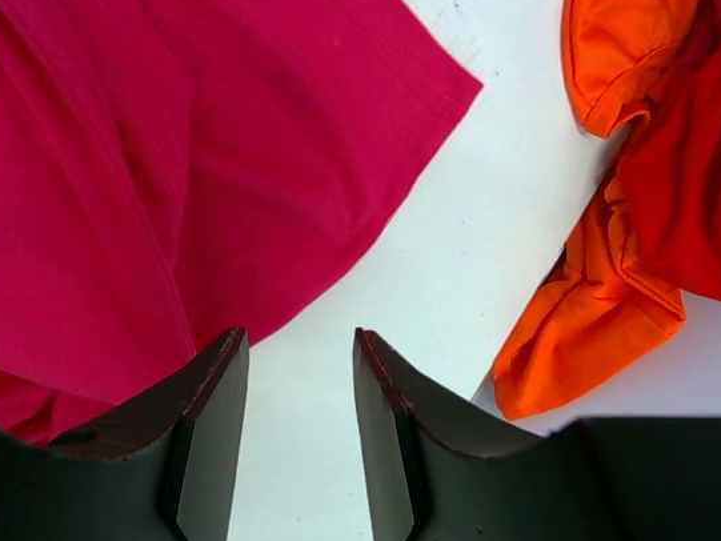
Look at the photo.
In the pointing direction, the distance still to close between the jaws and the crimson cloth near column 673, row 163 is 6.1 inches.
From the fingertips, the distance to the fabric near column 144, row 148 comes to 3.2 inches.
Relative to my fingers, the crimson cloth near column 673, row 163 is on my right.
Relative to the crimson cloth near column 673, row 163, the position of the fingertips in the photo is lower.
